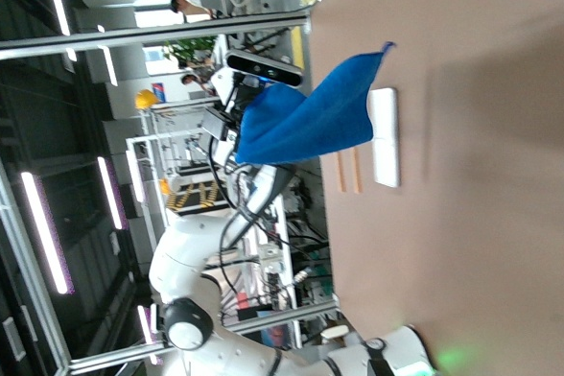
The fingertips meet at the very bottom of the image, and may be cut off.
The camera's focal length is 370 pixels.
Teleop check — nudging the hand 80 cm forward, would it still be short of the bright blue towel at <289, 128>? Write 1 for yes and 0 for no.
0
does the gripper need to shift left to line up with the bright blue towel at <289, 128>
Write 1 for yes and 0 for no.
0
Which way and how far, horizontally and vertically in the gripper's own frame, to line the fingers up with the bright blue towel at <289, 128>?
right: 2.4 cm, up: 15.3 cm
